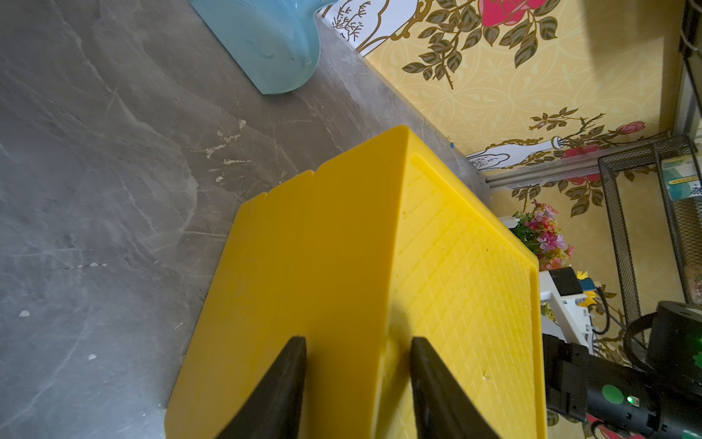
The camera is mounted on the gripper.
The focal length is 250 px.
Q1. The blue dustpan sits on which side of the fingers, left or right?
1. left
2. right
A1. 1

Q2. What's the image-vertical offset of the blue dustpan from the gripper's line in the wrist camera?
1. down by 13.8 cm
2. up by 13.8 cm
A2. 2

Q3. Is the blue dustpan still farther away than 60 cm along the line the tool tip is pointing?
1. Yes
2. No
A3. 2

